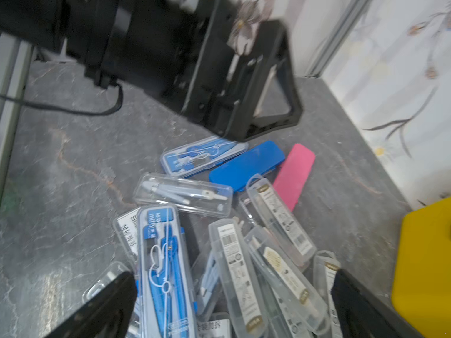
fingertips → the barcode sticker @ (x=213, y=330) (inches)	7.4
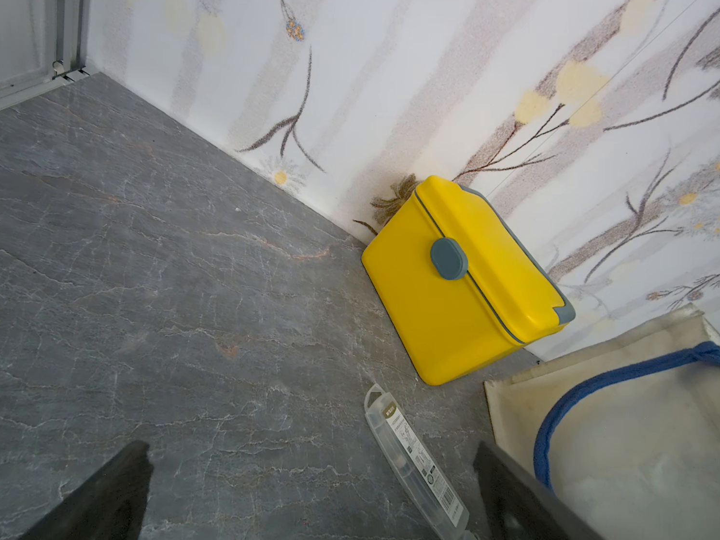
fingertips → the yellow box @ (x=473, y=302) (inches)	12.0
